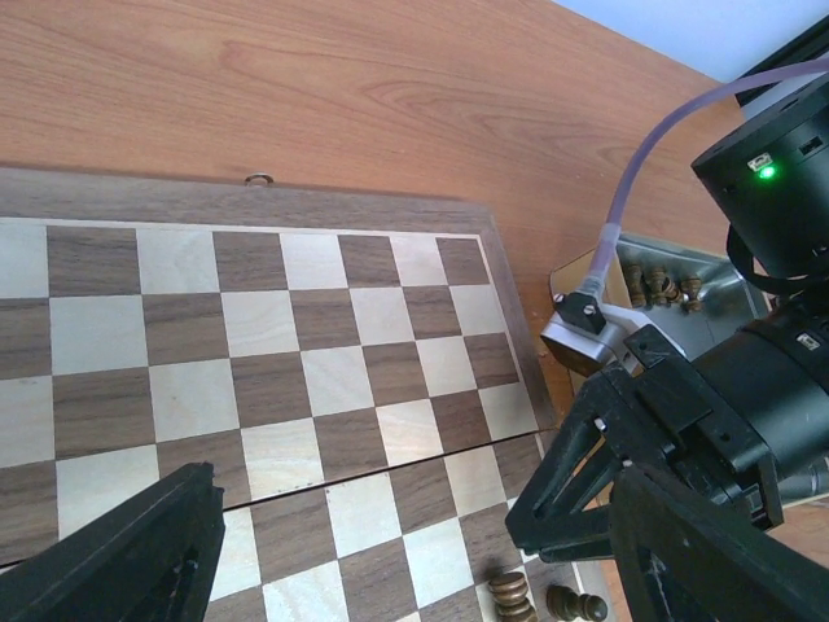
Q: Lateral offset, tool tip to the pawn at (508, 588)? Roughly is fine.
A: Approximately 4 cm to the right.
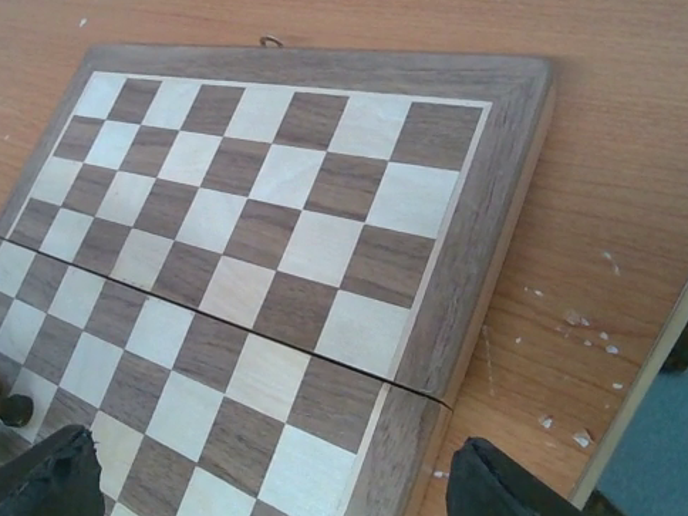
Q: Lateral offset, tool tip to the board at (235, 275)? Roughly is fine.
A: Approximately 2 cm to the left.
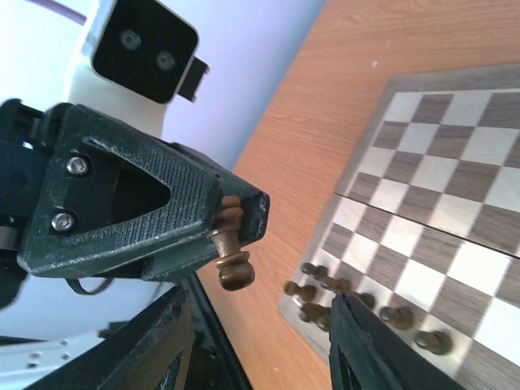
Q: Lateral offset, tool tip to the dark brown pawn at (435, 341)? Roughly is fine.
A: Approximately 11 cm to the right.
